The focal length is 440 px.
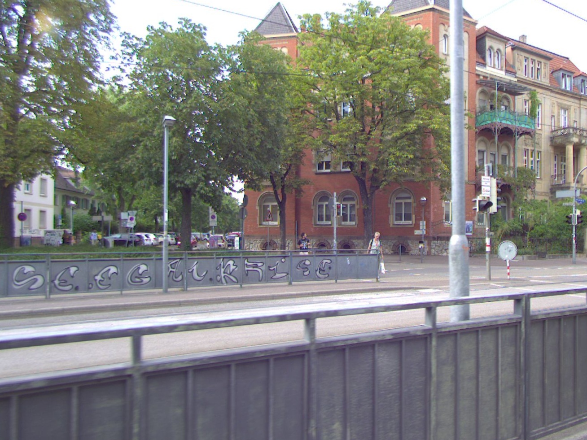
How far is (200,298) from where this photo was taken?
936 centimetres

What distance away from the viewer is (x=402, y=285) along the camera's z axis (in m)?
11.6

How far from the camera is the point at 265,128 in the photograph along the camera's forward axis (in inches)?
874

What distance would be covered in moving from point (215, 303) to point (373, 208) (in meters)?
24.8

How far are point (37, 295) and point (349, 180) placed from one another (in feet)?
85.8

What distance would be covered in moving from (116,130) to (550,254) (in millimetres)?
25261

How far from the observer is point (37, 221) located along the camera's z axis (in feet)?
151

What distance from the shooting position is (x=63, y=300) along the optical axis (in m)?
9.09

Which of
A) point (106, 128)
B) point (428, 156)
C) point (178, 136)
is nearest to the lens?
point (178, 136)

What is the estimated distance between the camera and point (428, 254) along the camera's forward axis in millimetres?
27066

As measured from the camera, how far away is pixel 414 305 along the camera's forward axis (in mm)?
8520

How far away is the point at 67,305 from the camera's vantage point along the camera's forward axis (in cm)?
839

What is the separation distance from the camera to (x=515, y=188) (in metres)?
31.5

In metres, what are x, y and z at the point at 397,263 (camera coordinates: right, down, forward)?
(5.20, 2.06, 21.57)

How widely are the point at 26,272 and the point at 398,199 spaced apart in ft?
85.1

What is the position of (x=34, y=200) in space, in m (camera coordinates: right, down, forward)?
(-24.34, -1.76, 44.87)

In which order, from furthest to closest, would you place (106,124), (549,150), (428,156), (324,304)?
(549,150), (428,156), (106,124), (324,304)

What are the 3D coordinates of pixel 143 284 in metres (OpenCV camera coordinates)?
(-3.52, 1.48, 10.91)

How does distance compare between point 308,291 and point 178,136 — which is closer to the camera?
point 308,291

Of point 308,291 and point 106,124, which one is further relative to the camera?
point 106,124

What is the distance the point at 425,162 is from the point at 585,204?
14819 millimetres

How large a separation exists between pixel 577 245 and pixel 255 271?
26.6 metres

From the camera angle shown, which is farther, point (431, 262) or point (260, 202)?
point (260, 202)
